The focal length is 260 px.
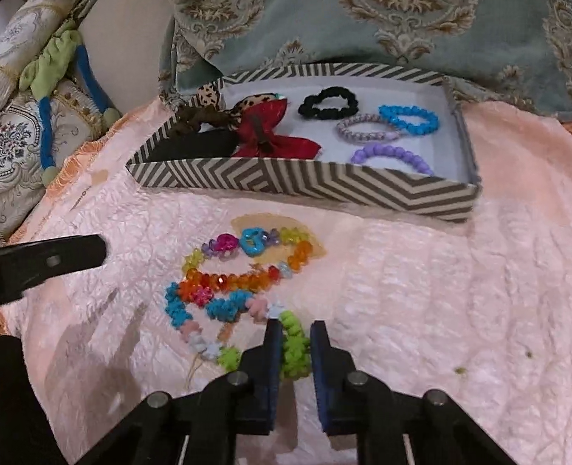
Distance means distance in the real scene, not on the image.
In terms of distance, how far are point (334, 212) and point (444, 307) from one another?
0.095 metres

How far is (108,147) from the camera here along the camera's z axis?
1.355ft

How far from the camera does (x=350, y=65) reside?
0.936 feet

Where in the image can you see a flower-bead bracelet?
(293, 348)

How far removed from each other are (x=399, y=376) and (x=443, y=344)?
2.9cm

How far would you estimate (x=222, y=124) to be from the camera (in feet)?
0.929

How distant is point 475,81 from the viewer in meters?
0.245

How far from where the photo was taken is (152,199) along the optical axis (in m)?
0.238

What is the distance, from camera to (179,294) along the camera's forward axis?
153mm

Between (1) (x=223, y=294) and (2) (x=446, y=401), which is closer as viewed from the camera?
(2) (x=446, y=401)

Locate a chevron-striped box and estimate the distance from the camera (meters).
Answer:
(303, 182), 0.180 meters

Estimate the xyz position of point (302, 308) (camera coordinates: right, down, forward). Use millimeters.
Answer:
(9, 40, 134)

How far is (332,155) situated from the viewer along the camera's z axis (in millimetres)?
217

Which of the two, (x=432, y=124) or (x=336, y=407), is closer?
(x=336, y=407)

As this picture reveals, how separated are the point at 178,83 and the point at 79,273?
40.7 cm

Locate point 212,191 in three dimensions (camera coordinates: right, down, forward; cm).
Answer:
(-6.6, -3.8, 22.4)

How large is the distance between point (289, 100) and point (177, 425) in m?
0.345

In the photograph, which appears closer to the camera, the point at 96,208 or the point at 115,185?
the point at 96,208

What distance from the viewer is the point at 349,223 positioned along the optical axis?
0.549 feet
